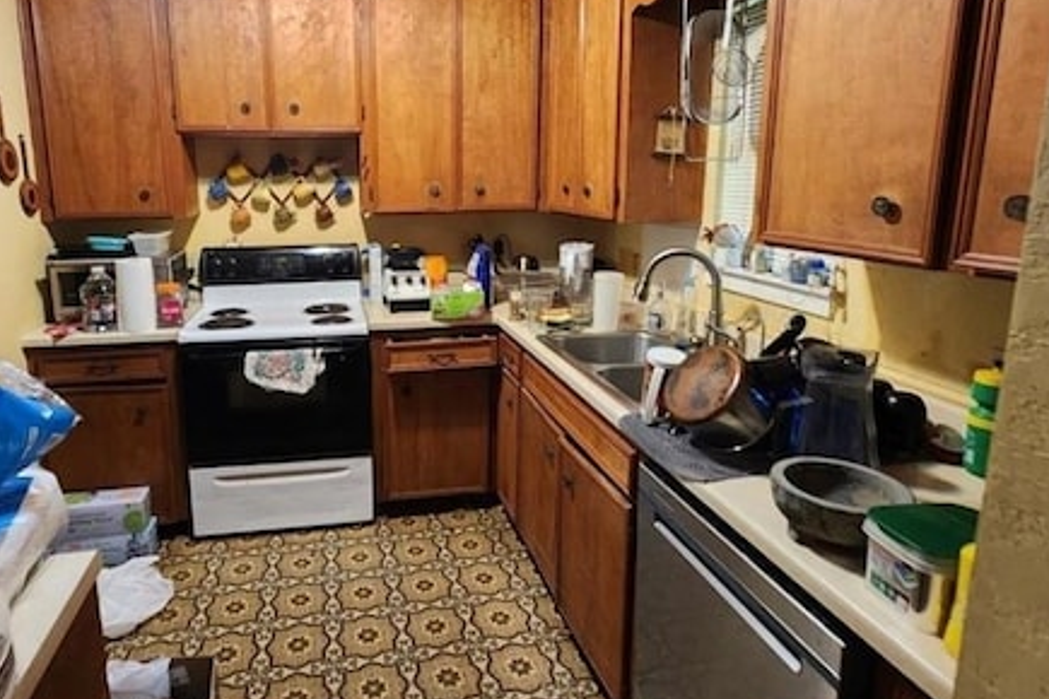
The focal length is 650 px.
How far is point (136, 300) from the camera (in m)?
2.46
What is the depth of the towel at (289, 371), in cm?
247.7
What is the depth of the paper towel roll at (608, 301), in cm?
236.3
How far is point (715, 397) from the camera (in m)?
1.33
